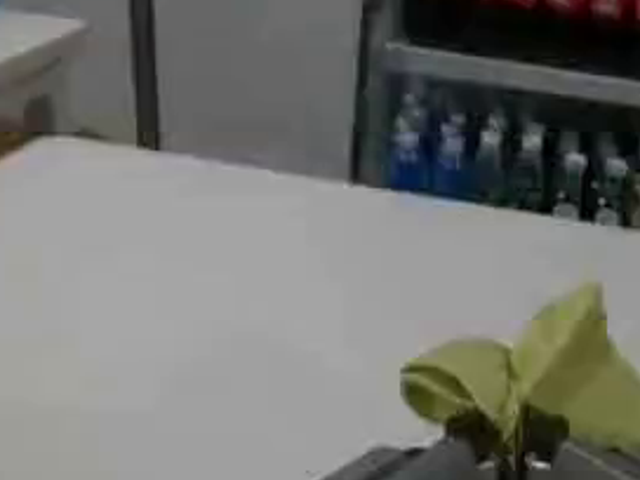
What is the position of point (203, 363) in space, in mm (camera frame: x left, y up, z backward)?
(60, -66, -432)

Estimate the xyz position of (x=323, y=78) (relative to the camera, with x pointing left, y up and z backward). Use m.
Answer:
(-0.016, 0.399, -1.949)

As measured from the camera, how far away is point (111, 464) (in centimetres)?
36.6

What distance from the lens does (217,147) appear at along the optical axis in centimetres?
211.0

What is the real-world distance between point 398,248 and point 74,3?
1.71 meters

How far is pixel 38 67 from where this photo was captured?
929 millimetres

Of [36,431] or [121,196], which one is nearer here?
[36,431]

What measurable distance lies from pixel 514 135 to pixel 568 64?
6.49 inches

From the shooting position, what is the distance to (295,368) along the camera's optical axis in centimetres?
43.1

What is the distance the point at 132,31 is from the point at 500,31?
108.1cm

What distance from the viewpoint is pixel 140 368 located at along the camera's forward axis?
427 millimetres

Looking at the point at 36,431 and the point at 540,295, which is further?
the point at 540,295

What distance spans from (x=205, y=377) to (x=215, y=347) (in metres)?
0.03

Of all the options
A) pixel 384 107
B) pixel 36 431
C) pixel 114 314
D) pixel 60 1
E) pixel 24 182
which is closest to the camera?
pixel 36 431

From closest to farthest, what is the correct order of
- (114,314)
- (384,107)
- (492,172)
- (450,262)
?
(114,314)
(450,262)
(492,172)
(384,107)

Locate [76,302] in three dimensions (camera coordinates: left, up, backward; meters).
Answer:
(0.137, -0.036, -0.480)

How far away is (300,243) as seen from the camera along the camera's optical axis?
0.56 m

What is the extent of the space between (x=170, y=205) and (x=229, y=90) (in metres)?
1.48

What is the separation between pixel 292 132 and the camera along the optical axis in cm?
203.7

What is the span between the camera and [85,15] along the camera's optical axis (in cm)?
203.7

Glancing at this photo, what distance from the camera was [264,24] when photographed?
1927 millimetres

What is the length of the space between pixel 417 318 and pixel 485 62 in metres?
0.85

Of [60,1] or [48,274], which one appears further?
[60,1]
